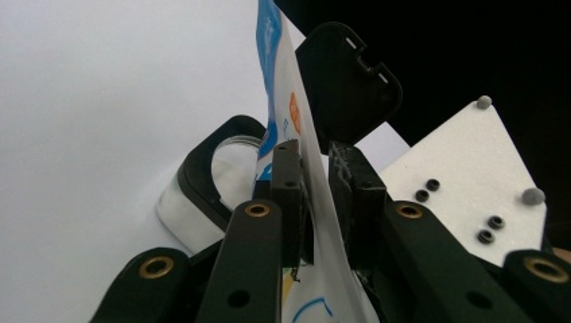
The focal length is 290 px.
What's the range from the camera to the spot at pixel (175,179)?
The camera sees the spot at pixel (175,179) at a depth of 18 cm.
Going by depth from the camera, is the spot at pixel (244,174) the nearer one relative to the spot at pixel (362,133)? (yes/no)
No
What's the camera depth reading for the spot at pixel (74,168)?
From the lens, the spot at pixel (74,168) is about 21 cm away.
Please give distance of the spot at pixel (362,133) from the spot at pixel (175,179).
Going straight from the spot at pixel (362,133) to the spot at pixel (175,179) covers 13 cm.
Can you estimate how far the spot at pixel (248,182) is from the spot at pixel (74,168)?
The vector from the spot at pixel (74,168) to the spot at pixel (248,182) has a length of 14 cm.
